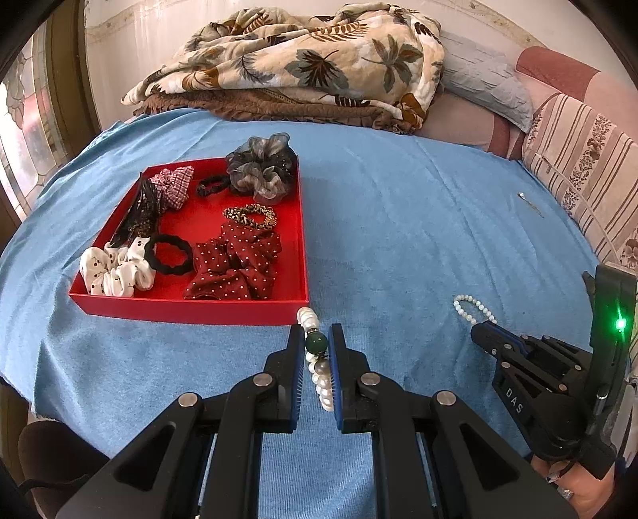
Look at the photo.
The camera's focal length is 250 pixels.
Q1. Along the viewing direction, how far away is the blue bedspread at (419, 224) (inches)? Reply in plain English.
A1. The range from the camera to the blue bedspread at (419, 224) is 12.0 inches.

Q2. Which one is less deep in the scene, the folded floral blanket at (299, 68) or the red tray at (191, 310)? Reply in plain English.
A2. For the folded floral blanket at (299, 68) versus the red tray at (191, 310), closer to the camera is the red tray.

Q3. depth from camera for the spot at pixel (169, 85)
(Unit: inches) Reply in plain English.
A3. The spot at pixel (169, 85) is at a depth of 17.5 inches.

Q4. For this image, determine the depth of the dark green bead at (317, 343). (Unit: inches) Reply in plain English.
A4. The distance between the lens and the dark green bead at (317, 343) is 4.6 inches.

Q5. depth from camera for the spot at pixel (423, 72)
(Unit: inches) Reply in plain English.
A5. From the lens, the spot at pixel (423, 72) is about 16.2 inches away.

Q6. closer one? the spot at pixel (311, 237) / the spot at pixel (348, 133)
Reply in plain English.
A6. Of the two, the spot at pixel (311, 237) and the spot at pixel (348, 133), the one nearest the camera is the spot at pixel (311, 237).

